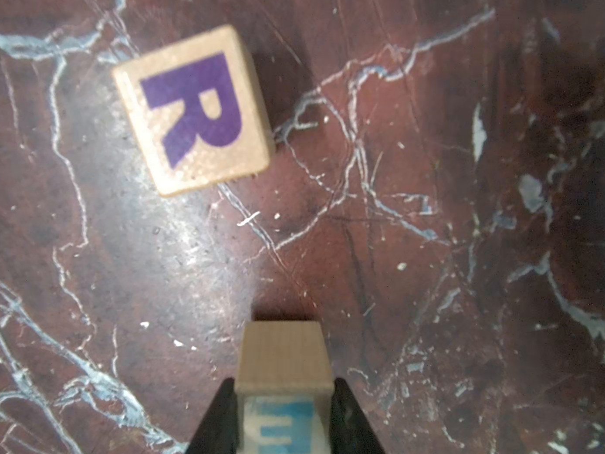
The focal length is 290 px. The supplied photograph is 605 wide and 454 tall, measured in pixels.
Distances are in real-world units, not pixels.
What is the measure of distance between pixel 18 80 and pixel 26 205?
0.039 meters

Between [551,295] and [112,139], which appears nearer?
[112,139]

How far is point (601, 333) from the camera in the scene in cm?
12.4

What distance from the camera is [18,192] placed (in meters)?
0.098

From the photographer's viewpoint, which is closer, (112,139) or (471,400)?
(112,139)

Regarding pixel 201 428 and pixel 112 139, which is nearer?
pixel 201 428

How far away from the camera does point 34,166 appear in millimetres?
95

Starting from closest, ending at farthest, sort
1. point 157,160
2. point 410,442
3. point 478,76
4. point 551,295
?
1. point 157,160
2. point 478,76
3. point 551,295
4. point 410,442

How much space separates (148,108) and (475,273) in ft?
0.387

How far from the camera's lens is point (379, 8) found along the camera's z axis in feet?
0.282

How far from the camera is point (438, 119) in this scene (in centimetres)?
9.6

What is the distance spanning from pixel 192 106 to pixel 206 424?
0.235 ft

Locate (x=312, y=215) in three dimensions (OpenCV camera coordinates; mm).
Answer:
(3, -4, 104)

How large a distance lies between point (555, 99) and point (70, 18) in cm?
14.9

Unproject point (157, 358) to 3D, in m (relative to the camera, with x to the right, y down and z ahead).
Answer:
(-0.062, 0.052, 0.121)

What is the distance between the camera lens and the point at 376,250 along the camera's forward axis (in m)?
0.109

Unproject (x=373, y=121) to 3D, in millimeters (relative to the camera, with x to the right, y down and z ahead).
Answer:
(22, -31, 96)

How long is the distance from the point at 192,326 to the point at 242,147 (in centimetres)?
8.0

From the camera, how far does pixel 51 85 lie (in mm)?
88

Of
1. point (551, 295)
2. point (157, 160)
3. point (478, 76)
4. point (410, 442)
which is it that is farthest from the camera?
point (410, 442)

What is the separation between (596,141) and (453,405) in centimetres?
10.7

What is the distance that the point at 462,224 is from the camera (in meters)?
0.108

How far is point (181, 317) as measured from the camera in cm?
11.5
